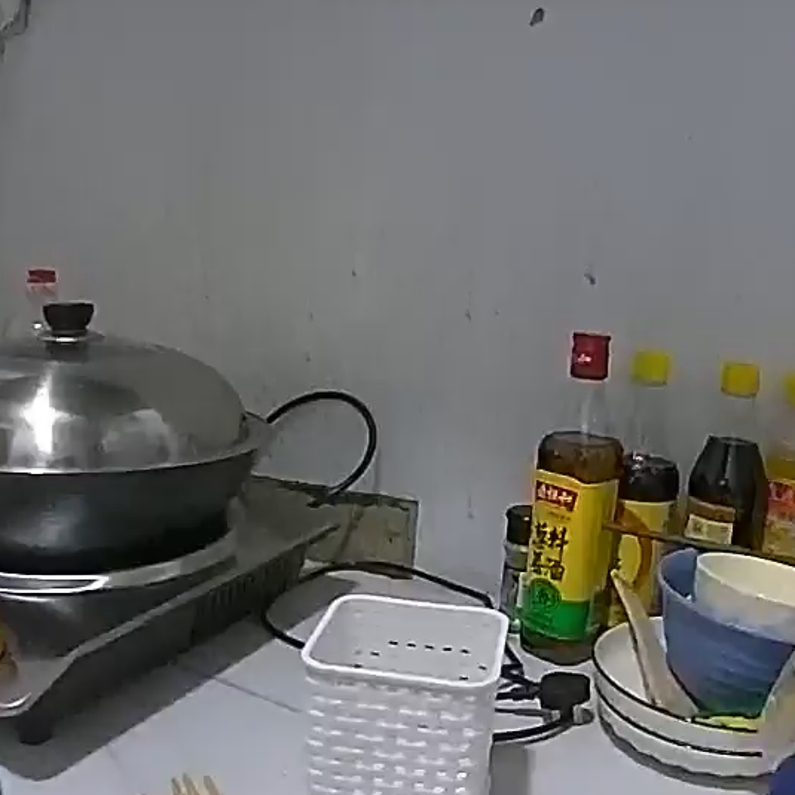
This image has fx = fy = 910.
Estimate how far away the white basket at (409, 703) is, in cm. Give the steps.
True span ≈ 9.5 cm
Edge pixels: (308, 716), (490, 738)
Span in the image = √((490 - 308)² + (738 - 716)²) = 183 px
Depth = focal length · true span / span in the image = 910 · 9.5 / 183 = 47.2 cm
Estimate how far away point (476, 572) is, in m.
0.880
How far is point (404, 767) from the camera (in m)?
0.459
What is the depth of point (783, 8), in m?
0.643
